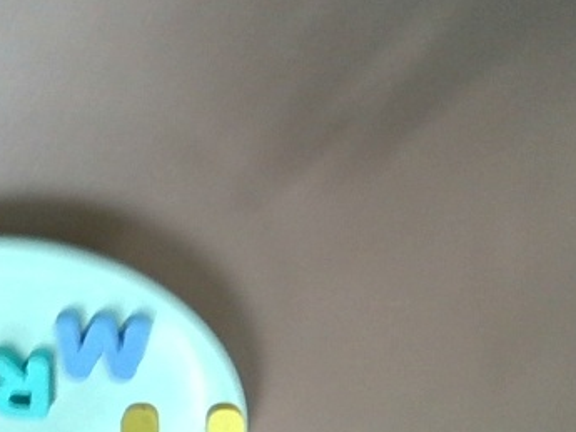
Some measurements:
[request] In three-dimensional space, how far apart are the point at (313, 326) and the point at (286, 301)?
[reply] ~1.9 cm
[request] Which is the closer of the two, the point at (313, 326) or the point at (12, 132)?
[reply] The point at (12, 132)
[request] Need depth of the point at (550, 257) from the camera.
[reply] ~30.6 cm
[request] Tell me the distance from the camera to the point at (491, 67).
[reply] ~26.3 cm
